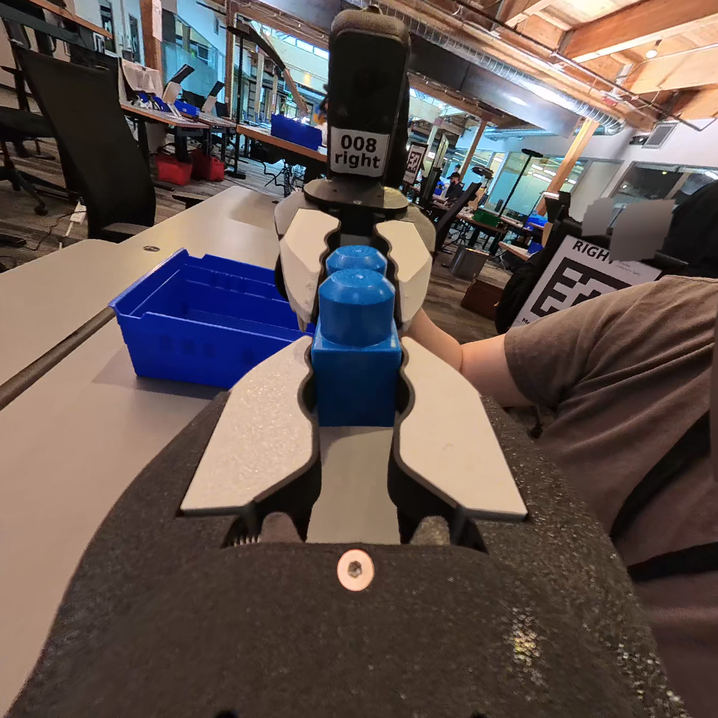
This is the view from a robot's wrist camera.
- From this vantage point, how far off is the empty blue bin seen at column 202, row 338, in cm?
- 34.5 cm
- By how much does the camera's distance to the grey table seen at column 77, row 447 exceed its distance to the blue two-stud block seen at column 355, row 380, in cm?
- 17.7 cm
- How far is it from the blue two-stud block seen at column 355, row 380 over to point column 663, row 322, in cm?
- 36.0 cm
- What's the z-distance of point column 220, row 463 from the camera, in cm?
- 7.1 cm
